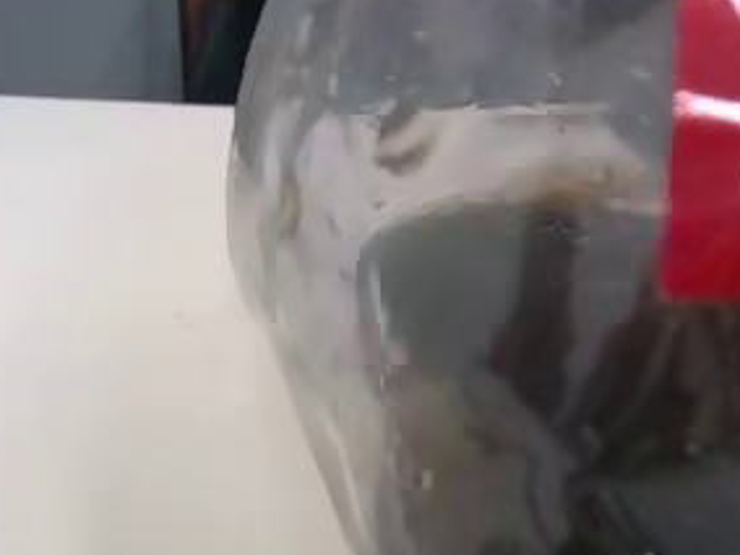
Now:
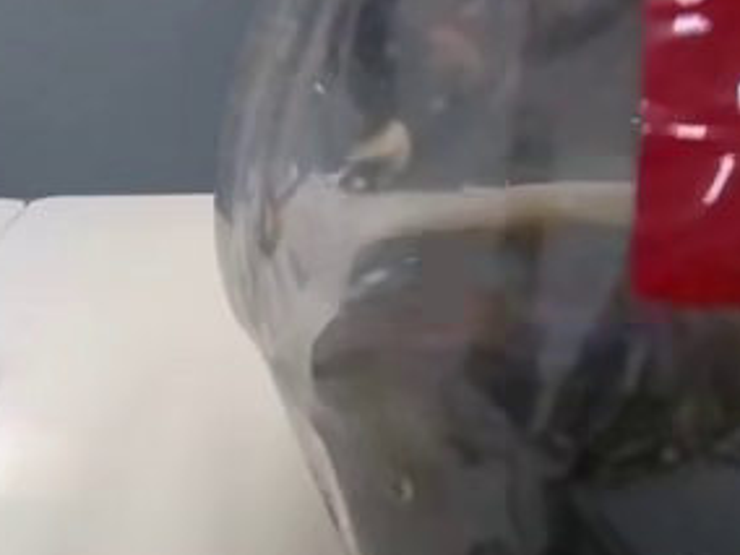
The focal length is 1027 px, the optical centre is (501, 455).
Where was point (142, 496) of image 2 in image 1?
out of view
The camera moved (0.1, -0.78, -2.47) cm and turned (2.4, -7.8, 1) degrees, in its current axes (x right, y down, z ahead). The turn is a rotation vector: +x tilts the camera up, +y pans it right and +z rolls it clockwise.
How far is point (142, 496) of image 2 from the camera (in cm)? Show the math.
Same point in image 1: out of view, so can't triangulate
Estimated depth ≈ 29.1 cm
